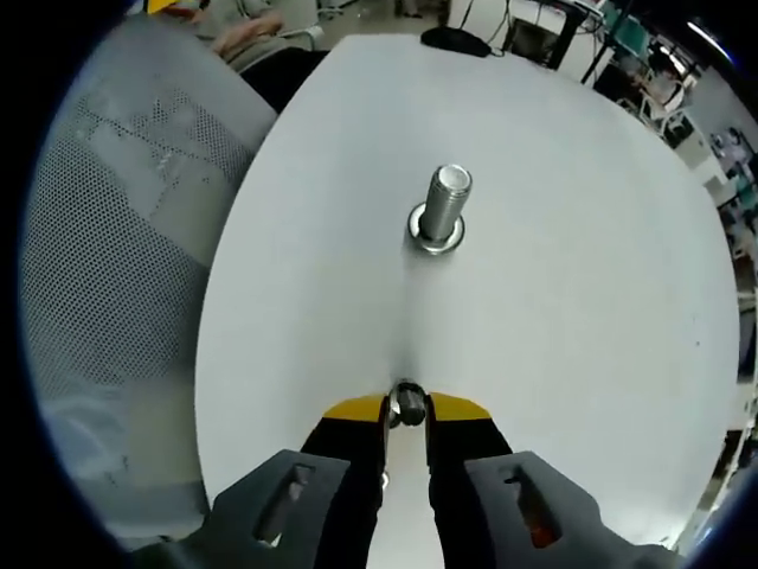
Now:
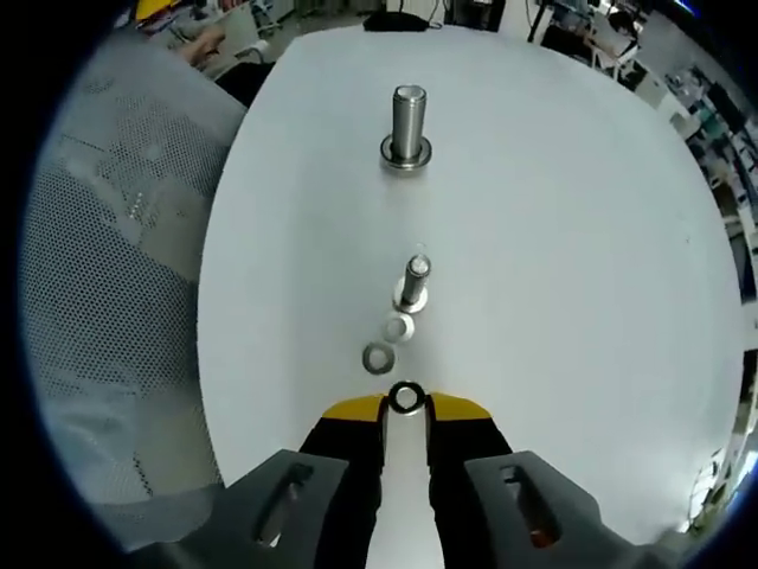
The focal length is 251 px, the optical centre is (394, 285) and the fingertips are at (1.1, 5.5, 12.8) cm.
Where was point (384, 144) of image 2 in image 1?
[413, 213]
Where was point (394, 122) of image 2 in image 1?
[428, 203]
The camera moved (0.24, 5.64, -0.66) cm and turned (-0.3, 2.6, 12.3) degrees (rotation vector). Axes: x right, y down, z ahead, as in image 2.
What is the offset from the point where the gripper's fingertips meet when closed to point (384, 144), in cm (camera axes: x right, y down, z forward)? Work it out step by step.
Same point in image 1: (413, 213)
Lens distortion: too large to triangulate
Depth ≈ 16.6 cm
Right of the camera ≈ -0.7 cm
Down from the camera ≈ -10.6 cm
Offset = (right, down, depth) − fingertips = (-0.7, -10.6, 16.6) − (1.1, 5.5, 12.8) = (-1.8, -16.1, 3.8) cm
Between the fingers? no
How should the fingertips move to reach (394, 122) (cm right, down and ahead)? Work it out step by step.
Same point in image 1: (428, 203)
Lens distortion: too large to triangulate
Depth ≈ 13.4 cm
Right of the camera ≈ 0.0 cm
Down from the camera ≈ -10.3 cm
Offset = (right, down, depth) − fingertips = (0.0, -10.3, 13.4) − (1.1, 5.5, 12.8) = (-1.1, -15.8, 0.6) cm
Between the fingers? no
